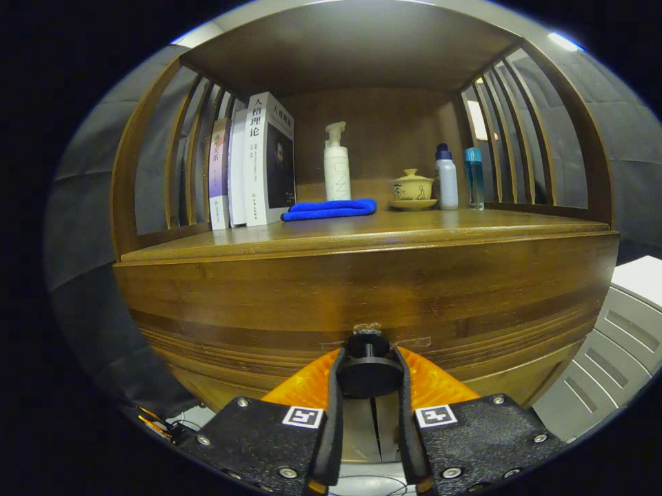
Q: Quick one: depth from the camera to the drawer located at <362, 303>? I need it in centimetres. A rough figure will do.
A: Approx. 13 centimetres
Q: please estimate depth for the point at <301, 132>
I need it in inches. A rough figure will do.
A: Approx. 18 inches
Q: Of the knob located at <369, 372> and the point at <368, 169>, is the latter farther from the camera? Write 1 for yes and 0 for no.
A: 1
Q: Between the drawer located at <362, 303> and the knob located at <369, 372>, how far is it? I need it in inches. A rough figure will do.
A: Approx. 2 inches
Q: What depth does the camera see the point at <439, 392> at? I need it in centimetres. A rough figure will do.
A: Approx. 7 centimetres
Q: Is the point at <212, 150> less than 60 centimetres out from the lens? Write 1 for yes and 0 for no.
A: 1
